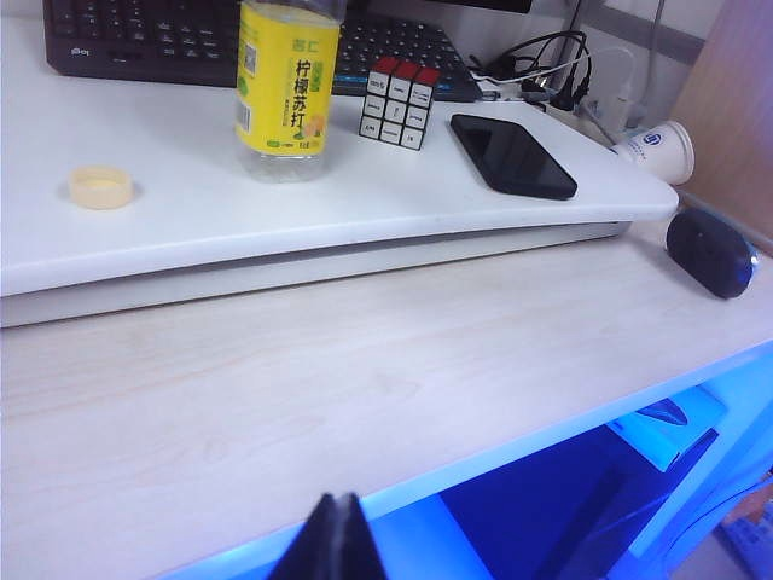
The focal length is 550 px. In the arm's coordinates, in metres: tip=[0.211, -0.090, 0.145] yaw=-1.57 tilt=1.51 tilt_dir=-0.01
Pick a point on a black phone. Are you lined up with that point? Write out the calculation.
Black phone: pixel (513, 163)
Spot straight below the gripper: below the image
Error right in the image ≈ 0.125 m
Error up in the image ≈ 0.417 m
Image right, in the arm's axes = (cos(yaw), sin(yaw)) = (cos(-1.57), sin(-1.57)) = (0.001, -1.000)
Image up, in the arm's axes = (-sin(yaw), cos(yaw)) = (1.000, 0.001)
Move = error right · image right + error up · image up = 0.125 · (0.001, -1.000) + 0.417 · (1.000, 0.001) = (0.417, -0.125) m
Goal = tip + move = (0.211, -0.090) + (0.417, -0.125) = (0.628, -0.215) m
Distance to move = √(0.417² + (-0.125)²) = 0.435 m
Lined up (within 0.02 m)? 0.435 ≥ 0.02, so no
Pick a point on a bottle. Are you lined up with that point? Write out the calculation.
Bottle: pixel (288, 36)
Spot straight below the gripper: below the image
Error right in the image ≈ -0.064 m
Error up in the image ≈ 0.304 m
Image right, in the arm's axes = (cos(yaw), sin(yaw)) = (cos(-1.57), sin(-1.57)) = (0.001, -1.000)
Image up, in the arm's axes = (-sin(yaw), cos(yaw)) = (1.000, 0.001)
Move = error right · image right + error up · image up = -0.064 · (0.001, -1.000) + 0.304 · (1.000, 0.001) = (0.304, 0.064) m
Goal = tip + move = (0.211, -0.090) + (0.304, 0.064) = (0.515, -0.026) m
Distance to move = √(0.304² + 0.064²) = 0.311 m
Lined up (within 0.02 m)? 0.311 ≥ 0.02, so no
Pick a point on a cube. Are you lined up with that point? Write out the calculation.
Cube: pixel (401, 85)
Spot straight below the gripper: below the image
Error right in the image ≈ 0.014 m
Error up in the image ≈ 0.433 m
Image right, in the arm's axes = (cos(yaw), sin(yaw)) = (cos(-1.57), sin(-1.57)) = (0.001, -1.000)
Image up, in the arm's axes = (-sin(yaw), cos(yaw)) = (1.000, 0.001)
Move = error right · image right + error up · image up = 0.014 · (0.001, -1.000) + 0.433 · (1.000, 0.001) = (0.433, -0.014) m
Goal = tip + move = (0.211, -0.090) + (0.433, -0.014) = (0.644, -0.104) m
Distance to move = √(0.433² + (-0.014)²) = 0.433 m
Lined up (within 0.02 m)? 0.433 ≥ 0.02, so no
